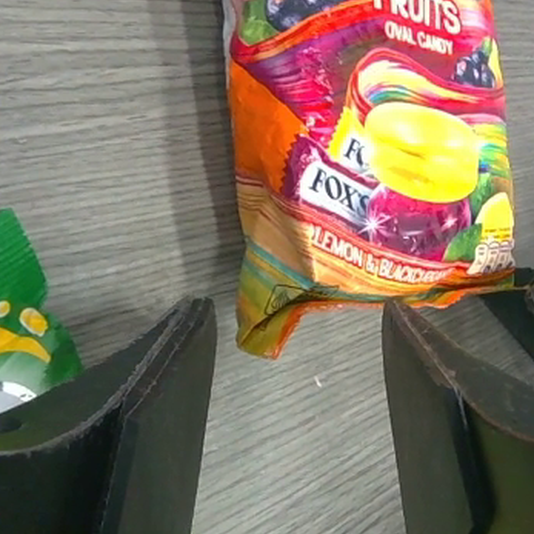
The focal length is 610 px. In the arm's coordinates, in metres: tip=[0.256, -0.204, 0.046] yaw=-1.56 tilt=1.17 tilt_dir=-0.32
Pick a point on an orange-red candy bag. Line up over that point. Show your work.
Orange-red candy bag: at (365, 80)
Going straight down, the gripper lands at: (285, 319)
Error right in the picture: about 0.018 m
Error up in the picture: about 0.065 m
Picture right, in the arm's axes = (cos(yaw), sin(yaw)) = (cos(-1.56), sin(-1.56)) = (0.011, -1.000)
Picture up, in the arm's axes = (-sin(yaw), cos(yaw)) = (1.000, 0.011)
Move = error right * picture right + error up * picture up = 0.018 * (0.011, -1.000) + 0.065 * (1.000, 0.011) = (0.065, -0.017) m
New position = tip + move = (0.256, -0.204) + (0.065, -0.017) = (0.321, -0.221) m
Length of the move = sqrt(0.065^2 + (-0.017)^2) = 0.067 m
Already lined up (within 0.02 m)? 0.067 >= 0.02, so no
